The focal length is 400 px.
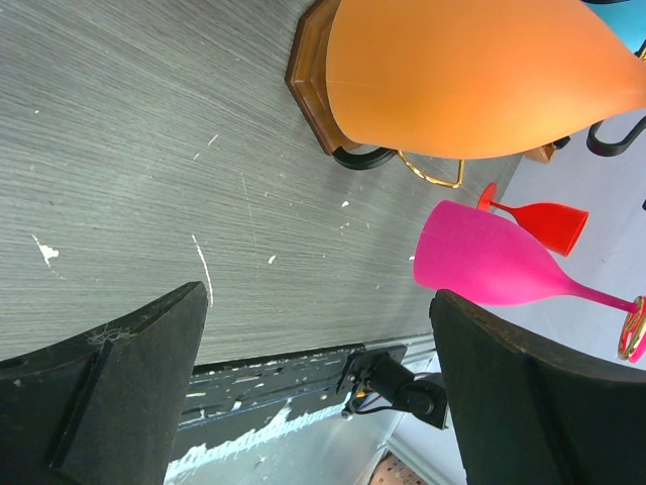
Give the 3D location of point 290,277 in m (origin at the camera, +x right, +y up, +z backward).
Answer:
(-0.035, -0.035, -0.419)

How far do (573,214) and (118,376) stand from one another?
28.90 inches

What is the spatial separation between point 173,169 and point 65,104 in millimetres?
75

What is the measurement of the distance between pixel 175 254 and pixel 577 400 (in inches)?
11.28

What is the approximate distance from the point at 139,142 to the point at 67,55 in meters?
0.060

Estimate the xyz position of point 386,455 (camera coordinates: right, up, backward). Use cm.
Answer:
(15.8, -53.1, -98.9)

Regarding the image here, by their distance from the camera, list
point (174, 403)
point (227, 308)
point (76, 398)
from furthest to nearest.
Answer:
point (227, 308), point (174, 403), point (76, 398)

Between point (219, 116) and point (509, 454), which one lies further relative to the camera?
point (219, 116)

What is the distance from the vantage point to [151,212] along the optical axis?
27.6 centimetres

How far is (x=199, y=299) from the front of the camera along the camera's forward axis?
0.141 meters

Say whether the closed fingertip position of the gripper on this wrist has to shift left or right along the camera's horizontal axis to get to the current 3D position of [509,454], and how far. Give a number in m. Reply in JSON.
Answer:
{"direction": "right", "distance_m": 0.043}

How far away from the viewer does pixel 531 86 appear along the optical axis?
13.9 centimetres

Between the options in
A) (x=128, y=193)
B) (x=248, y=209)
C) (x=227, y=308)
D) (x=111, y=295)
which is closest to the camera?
(x=128, y=193)

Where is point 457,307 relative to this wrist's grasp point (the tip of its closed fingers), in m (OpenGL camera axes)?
(0.043, -0.002, 0.030)

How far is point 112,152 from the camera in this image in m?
0.241

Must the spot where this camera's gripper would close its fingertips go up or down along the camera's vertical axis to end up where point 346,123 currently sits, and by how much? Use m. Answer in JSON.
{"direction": "up", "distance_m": 0.074}

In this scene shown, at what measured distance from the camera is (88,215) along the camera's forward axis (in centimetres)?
24.6

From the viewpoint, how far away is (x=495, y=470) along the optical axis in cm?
9.4

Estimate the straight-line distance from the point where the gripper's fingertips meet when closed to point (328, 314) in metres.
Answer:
0.367

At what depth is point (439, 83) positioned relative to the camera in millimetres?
148

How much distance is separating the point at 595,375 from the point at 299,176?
0.320m

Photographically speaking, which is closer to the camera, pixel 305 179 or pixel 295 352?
pixel 305 179

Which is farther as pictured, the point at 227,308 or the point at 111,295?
the point at 227,308

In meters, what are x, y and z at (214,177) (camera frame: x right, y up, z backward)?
(-0.083, 0.051, -0.300)

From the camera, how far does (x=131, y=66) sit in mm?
229

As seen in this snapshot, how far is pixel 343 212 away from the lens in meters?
0.441

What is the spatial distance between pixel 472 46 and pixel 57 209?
0.773 ft
